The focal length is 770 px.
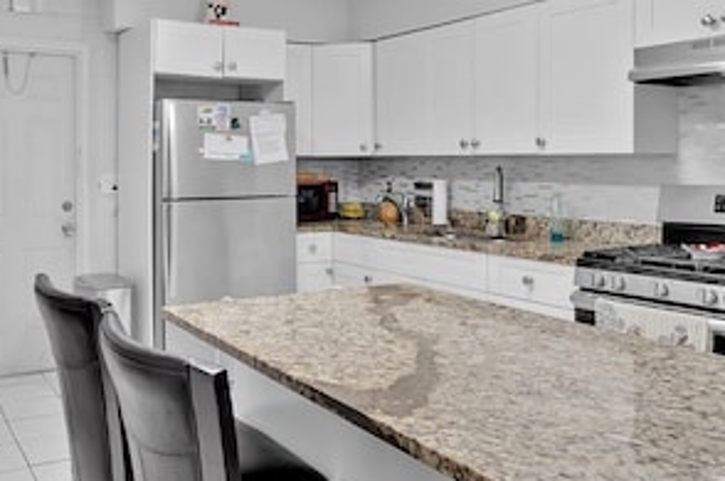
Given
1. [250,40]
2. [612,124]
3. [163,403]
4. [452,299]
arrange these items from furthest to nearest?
[250,40]
[612,124]
[452,299]
[163,403]

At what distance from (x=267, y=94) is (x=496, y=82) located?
1449 millimetres

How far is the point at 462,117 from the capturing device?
14.6ft

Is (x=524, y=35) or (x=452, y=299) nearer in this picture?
(x=452, y=299)

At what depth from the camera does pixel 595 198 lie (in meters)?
4.19

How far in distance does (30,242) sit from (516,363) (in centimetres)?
391

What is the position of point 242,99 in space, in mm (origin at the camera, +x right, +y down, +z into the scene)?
(-790, -920, 4928)

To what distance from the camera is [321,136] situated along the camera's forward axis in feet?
16.7

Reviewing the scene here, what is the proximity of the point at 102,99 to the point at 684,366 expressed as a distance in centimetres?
404

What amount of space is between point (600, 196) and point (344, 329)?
2.80 meters

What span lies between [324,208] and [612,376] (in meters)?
4.07

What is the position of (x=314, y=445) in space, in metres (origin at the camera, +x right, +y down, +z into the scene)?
(-0.11, 0.44, 1.70)

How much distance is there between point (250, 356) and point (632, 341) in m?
0.78

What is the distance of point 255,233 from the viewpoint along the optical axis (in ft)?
14.8

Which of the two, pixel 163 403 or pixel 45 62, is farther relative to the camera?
pixel 45 62

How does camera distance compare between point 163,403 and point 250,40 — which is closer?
point 163,403

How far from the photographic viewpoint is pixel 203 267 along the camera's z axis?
4324 millimetres

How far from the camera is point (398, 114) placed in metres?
4.93

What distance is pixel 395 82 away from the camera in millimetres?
4933

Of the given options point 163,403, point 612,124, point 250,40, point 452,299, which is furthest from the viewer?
point 250,40

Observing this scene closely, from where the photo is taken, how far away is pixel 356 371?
4.54 feet

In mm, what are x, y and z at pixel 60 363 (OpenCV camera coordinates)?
(-634, 256, 1575)

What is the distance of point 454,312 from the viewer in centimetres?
192
